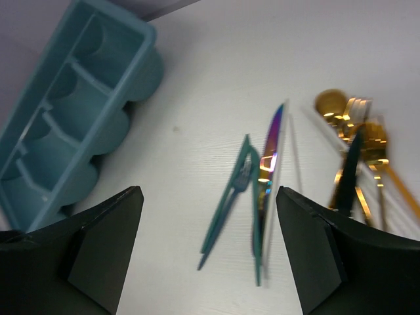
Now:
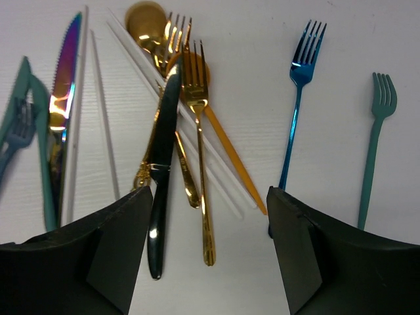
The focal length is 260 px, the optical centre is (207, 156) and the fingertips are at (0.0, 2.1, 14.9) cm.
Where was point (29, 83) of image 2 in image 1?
[248, 149]
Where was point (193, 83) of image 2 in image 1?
[373, 146]
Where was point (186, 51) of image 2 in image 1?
[367, 122]
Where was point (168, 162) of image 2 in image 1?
[349, 208]
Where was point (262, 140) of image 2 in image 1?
out of view
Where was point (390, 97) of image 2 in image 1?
out of view
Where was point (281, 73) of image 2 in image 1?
out of view
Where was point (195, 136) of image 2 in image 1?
[375, 190]
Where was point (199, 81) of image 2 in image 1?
[378, 145]
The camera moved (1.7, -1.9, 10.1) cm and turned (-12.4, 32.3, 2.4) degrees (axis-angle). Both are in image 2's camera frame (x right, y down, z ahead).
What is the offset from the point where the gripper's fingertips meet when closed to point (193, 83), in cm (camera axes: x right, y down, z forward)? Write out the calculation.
Same point in image 1: (373, 146)
Lens distortion: small, but the shift is too small to rely on once the turn is undone
Depth by eye ≈ 24.1 cm
Right of the camera = (x − centre x) × depth / focal length = (193 − 207) × 24.1 / 260 = -1.3 cm
Down from the camera = (y − centre y) × depth / focal length = (83 − 156) × 24.1 / 260 = -6.8 cm
From the fingertips = (right, down, depth) − fingertips = (-1.3, -6.8, 24.1) − (0.0, 2.1, 14.9) = (-1.3, -8.9, 9.2) cm
Would closing now pinch that exact spot? no
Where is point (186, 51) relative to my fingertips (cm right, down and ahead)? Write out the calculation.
Same point in image 1: (367, 122)
Lens distortion: small, but the shift is too small to rely on once the turn is undone
Depth by eye ≈ 24.2 cm
Right of the camera = (x − centre x) × depth / focal length = (186 − 207) × 24.2 / 260 = -2.0 cm
Down from the camera = (y − centre y) × depth / focal length = (51 − 156) × 24.2 / 260 = -9.8 cm
From the fingertips = (right, down, depth) − fingertips = (-2.0, -9.8, 24.2) − (0.0, 2.1, 14.9) = (-2.0, -11.9, 9.3) cm
Would closing now pinch that exact spot? no
